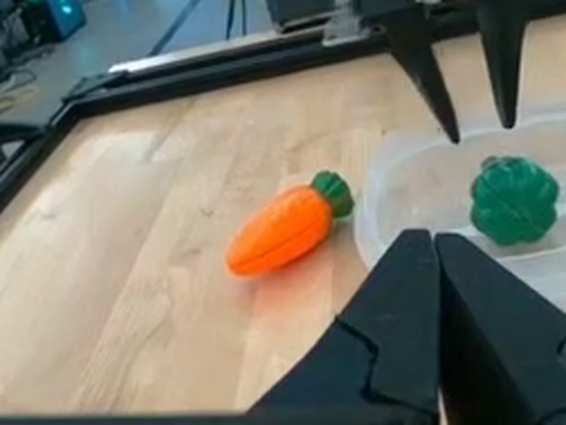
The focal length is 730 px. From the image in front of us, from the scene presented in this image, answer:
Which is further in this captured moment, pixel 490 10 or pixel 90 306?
pixel 90 306

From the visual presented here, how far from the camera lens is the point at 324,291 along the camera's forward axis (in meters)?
0.428

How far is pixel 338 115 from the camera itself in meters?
0.637

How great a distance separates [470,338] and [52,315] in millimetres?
447

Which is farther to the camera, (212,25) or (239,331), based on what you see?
(212,25)

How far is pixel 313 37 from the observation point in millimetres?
791

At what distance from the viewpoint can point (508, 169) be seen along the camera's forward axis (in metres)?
0.387

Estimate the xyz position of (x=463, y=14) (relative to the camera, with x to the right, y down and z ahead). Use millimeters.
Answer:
(185, -202, 713)

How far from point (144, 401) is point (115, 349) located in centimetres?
5.6

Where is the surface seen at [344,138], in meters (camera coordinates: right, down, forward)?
(0.052, -0.062, 0.597)

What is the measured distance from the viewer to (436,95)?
0.367 meters

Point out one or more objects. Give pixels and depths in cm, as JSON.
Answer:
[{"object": "orange carrot", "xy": [284, 228], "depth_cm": 44.9}]

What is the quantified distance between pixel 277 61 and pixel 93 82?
0.743ft

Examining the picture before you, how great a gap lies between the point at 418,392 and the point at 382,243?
34.9 centimetres

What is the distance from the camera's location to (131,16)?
414.2cm

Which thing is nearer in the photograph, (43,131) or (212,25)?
(43,131)

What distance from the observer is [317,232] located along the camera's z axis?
0.457 m

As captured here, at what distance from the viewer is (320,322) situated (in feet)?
1.327
